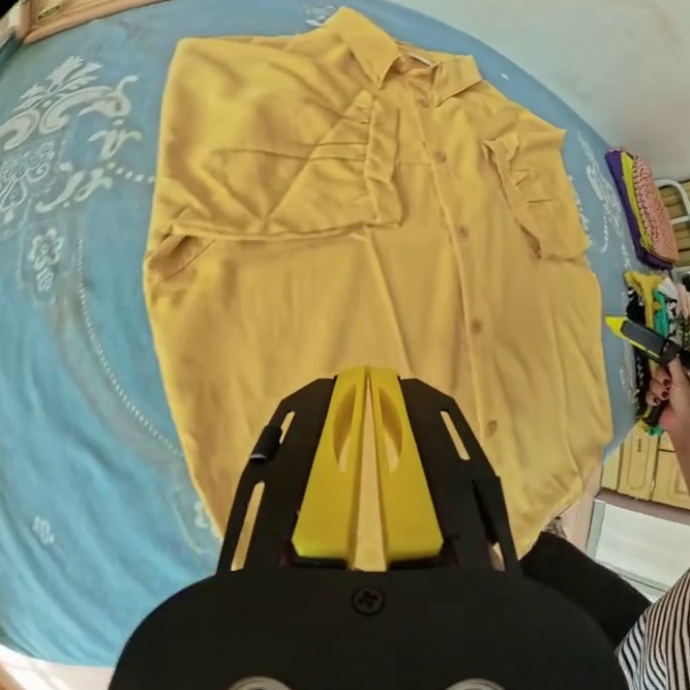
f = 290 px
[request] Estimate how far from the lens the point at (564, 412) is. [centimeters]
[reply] 31.8 cm
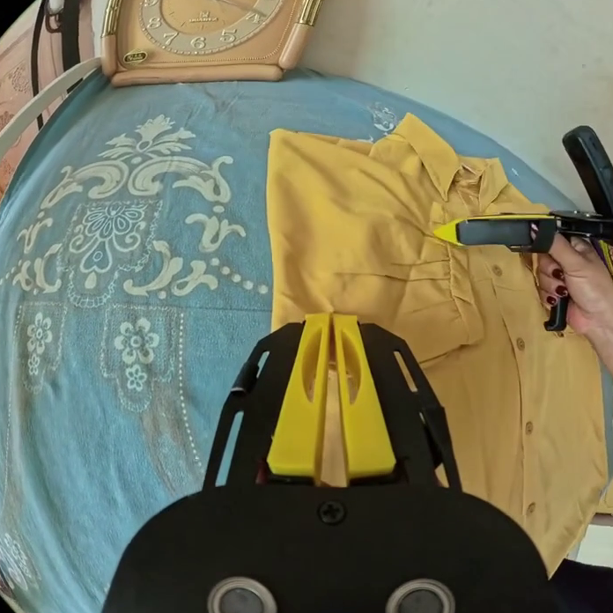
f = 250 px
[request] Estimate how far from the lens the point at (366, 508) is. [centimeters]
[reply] 4.3 cm
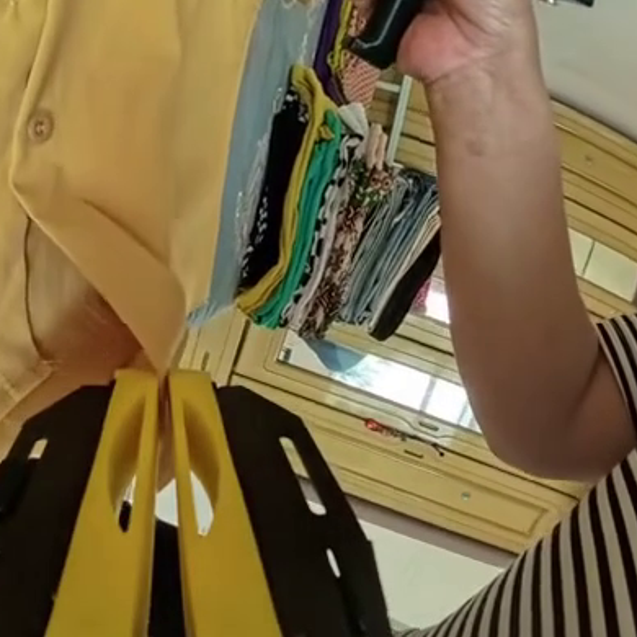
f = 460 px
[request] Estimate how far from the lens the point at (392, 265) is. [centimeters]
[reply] 99.0 cm
